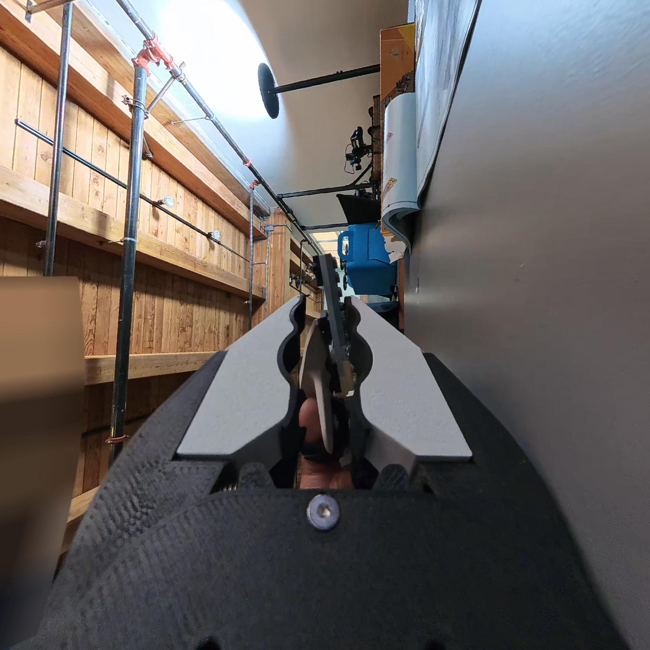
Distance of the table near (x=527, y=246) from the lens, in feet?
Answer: 0.2 feet
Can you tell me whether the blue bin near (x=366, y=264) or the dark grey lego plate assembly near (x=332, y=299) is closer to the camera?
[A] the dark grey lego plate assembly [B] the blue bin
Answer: A
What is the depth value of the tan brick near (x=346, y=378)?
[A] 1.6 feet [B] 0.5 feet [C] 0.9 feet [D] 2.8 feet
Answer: B
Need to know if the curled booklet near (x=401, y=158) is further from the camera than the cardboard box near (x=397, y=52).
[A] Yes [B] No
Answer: B
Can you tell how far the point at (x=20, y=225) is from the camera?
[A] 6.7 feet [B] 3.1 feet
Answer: A
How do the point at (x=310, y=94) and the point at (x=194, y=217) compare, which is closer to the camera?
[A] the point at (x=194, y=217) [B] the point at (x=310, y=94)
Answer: B
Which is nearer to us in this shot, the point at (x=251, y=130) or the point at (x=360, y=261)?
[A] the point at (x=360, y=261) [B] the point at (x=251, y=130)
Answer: A
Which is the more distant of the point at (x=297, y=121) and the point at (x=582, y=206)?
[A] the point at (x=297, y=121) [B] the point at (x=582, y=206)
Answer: A
